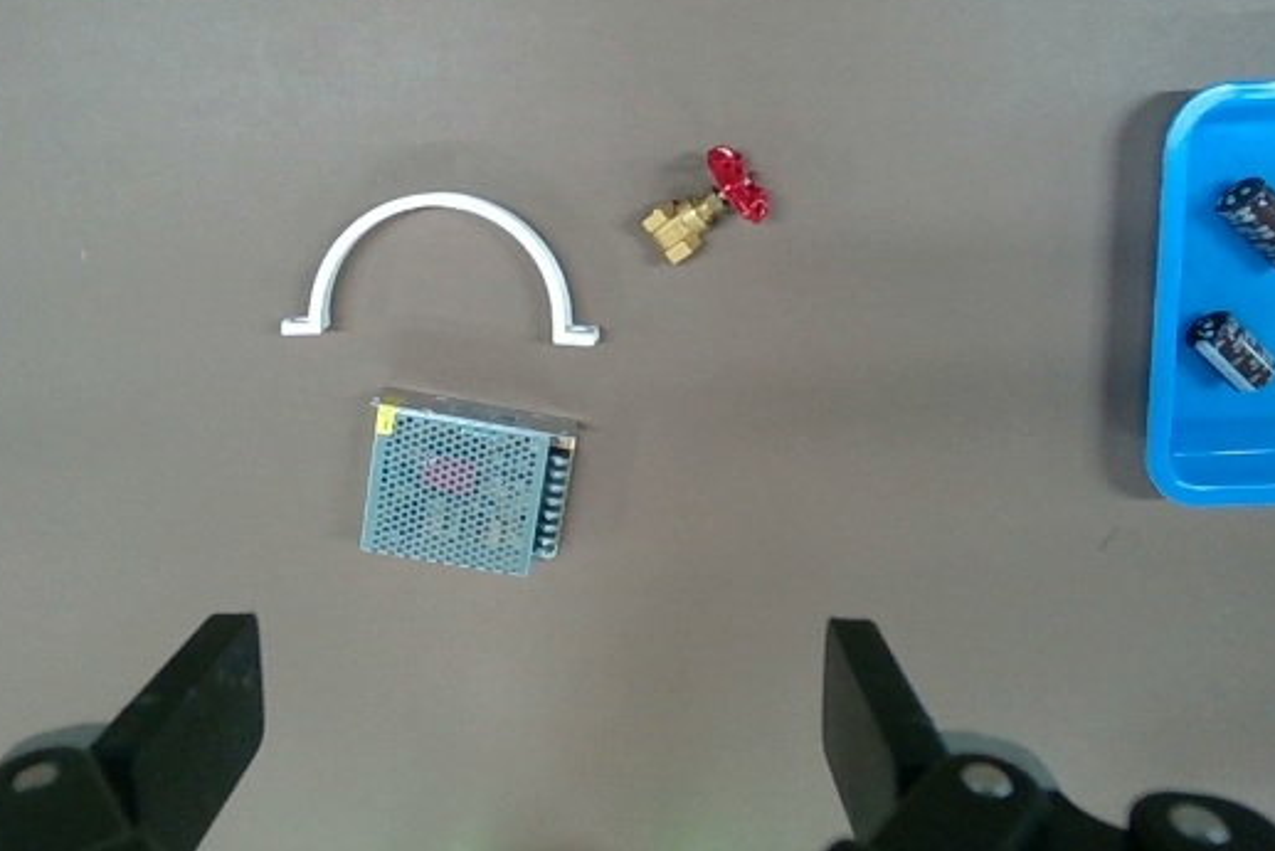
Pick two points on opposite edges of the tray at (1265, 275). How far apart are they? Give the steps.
Real span ≈ 26.3 cm
Edge pixels: (1265, 82), (1265, 504)
Span in the image = 504 − 82 = 422 px
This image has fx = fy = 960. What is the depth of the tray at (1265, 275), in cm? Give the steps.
Depth = focal length × real span ÷ span in the image = 960 × 26.3 ÷ 422 = 59.8 cm
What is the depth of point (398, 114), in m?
0.60
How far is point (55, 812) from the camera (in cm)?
9.8
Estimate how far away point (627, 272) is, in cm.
61.3
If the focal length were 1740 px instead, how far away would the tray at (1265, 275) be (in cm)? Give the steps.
Depth = focal length × real span ÷ span in the image = 1740 × 26.3 ÷ 422 = 108.4 cm
